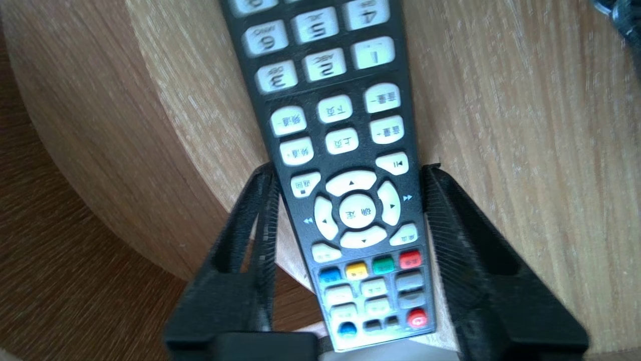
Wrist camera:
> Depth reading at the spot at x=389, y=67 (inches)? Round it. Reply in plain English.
The spot at x=389, y=67 lies at roughly 4 inches from the camera.
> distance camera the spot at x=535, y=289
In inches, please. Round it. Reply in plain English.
The spot at x=535, y=289 is at a depth of 3 inches.
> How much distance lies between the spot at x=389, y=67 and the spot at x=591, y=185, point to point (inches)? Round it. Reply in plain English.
The estimated distance from the spot at x=591, y=185 to the spot at x=389, y=67 is 4 inches.
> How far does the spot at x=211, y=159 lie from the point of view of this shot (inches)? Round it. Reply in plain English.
The spot at x=211, y=159 appears at a camera distance of 5 inches.
